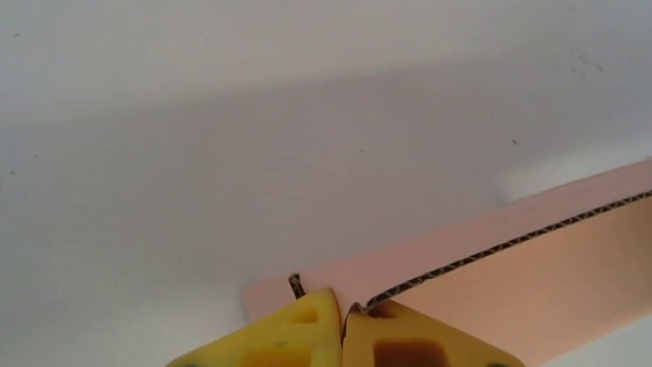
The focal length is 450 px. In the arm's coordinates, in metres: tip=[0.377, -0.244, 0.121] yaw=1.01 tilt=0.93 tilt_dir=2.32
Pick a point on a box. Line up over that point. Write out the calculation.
Box: pixel (567, 255)
Where the gripper would land: (254, 336)
Offset right in the image ≈ 0.076 m
Offset up in the image ≈ 0.020 m
Image right, in the arm's axes = (cos(yaw), sin(yaw)) = (cos(1.01), sin(1.01)) = (0.532, 0.847)
Image up, in the arm's axes = (-sin(yaw), cos(yaw)) = (-0.847, 0.532)
Move = offset right × image right + offset up × image up = 0.076 × (0.532, 0.847) + 0.020 × (-0.847, 0.532) = (0.023, 0.075) m
New position = tip + move = (0.377, -0.244) + (0.023, 0.075) = (0.400, -0.169) m
Length of the move = √(0.023² + 0.075²) = 0.078 m
Lined up before moving (within 0.02 m)? 0.078 ≥ 0.02, so no
